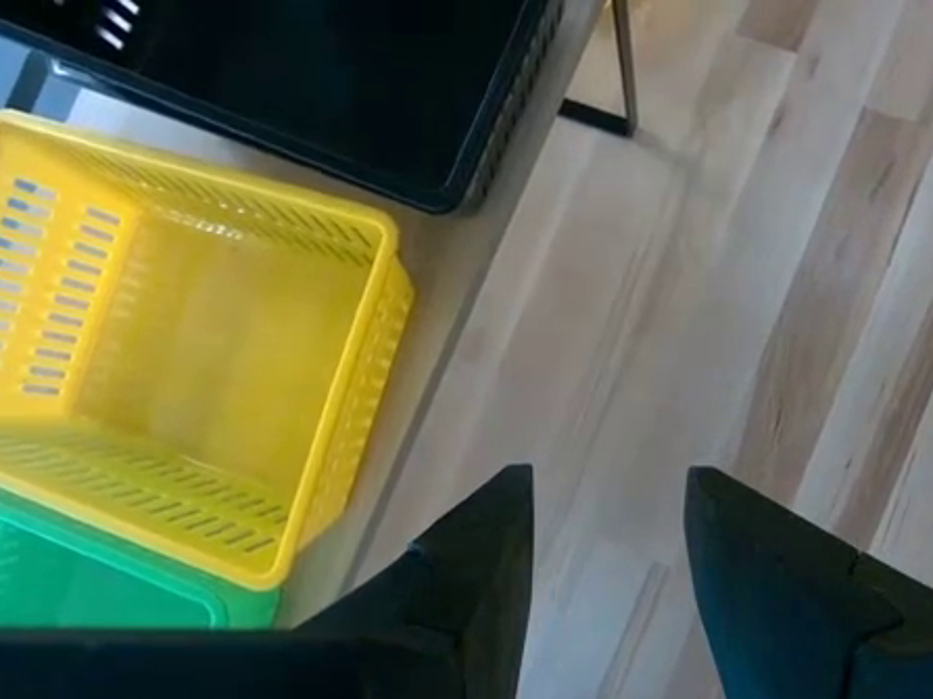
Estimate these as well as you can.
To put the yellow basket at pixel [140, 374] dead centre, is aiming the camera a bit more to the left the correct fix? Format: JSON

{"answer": "yes"}

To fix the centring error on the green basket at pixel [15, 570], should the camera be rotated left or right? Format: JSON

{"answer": "left"}

